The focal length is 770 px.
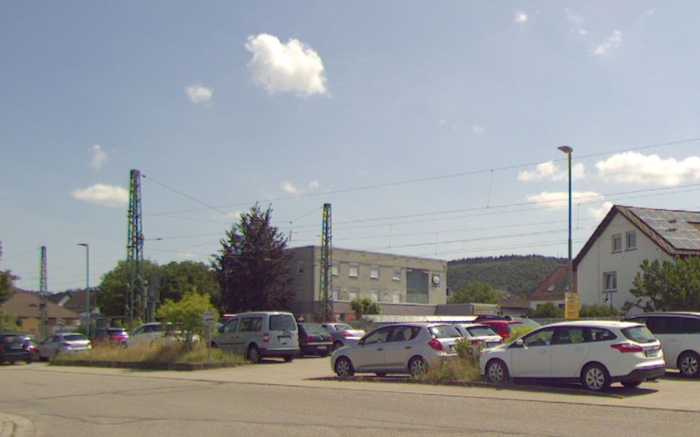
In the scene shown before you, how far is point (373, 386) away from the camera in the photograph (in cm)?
1723

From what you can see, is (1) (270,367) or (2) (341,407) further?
(1) (270,367)

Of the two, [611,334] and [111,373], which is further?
[111,373]

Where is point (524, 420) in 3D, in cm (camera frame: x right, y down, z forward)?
(269, 298, 1136)

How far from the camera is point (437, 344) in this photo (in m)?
18.8

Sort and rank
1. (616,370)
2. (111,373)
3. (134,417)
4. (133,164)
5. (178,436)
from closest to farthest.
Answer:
(178,436) < (134,417) < (616,370) < (111,373) < (133,164)

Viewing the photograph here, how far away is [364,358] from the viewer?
68.9 ft

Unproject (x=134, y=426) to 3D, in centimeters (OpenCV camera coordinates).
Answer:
(-336, 314, 1223)

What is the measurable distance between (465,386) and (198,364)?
39.9 feet

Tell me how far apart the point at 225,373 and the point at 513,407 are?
36.9ft

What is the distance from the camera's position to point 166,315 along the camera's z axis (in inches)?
1161

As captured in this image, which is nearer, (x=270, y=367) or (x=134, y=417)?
(x=134, y=417)

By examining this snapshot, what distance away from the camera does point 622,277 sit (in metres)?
54.0

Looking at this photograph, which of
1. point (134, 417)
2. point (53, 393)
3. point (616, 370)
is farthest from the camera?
point (53, 393)

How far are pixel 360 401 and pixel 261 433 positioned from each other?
3.86 meters

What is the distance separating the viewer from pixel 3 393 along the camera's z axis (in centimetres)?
1842

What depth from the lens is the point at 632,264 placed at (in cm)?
4778

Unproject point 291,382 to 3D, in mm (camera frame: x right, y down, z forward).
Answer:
(-1414, 3865, 18753)

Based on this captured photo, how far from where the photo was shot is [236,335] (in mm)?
29397

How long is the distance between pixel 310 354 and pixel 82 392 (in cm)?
1186

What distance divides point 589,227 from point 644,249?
6758 mm

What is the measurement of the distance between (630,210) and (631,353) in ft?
135

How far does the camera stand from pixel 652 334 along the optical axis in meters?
15.8
